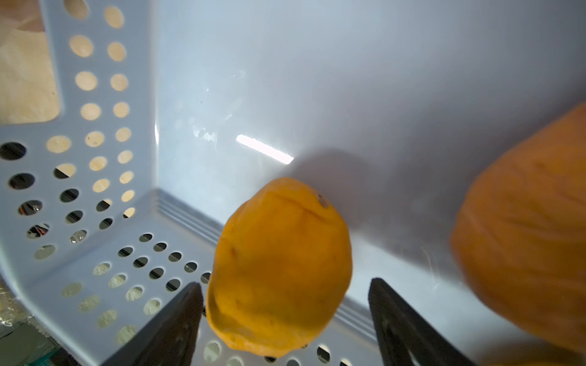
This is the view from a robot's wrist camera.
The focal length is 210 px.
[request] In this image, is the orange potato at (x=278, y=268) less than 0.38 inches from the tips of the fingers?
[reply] no
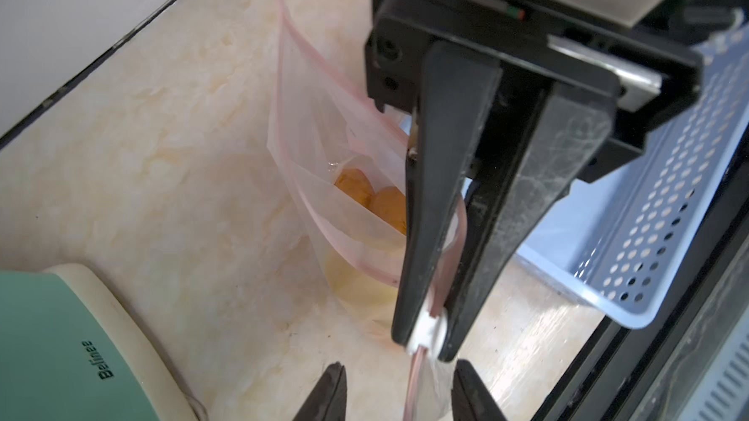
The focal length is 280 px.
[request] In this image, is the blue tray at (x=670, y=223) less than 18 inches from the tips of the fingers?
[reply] yes
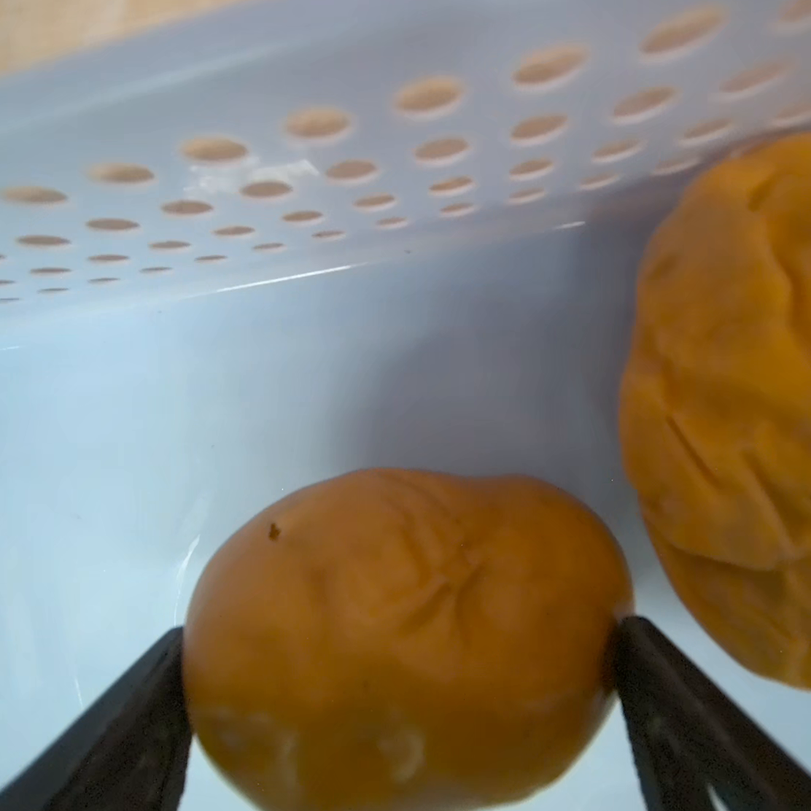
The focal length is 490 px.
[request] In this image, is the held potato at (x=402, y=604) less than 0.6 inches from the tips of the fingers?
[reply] no
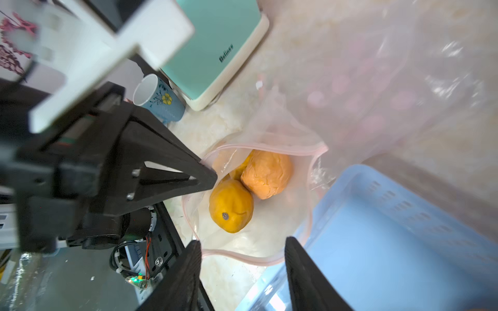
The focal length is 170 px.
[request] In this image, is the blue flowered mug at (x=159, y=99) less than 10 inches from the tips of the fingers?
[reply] no
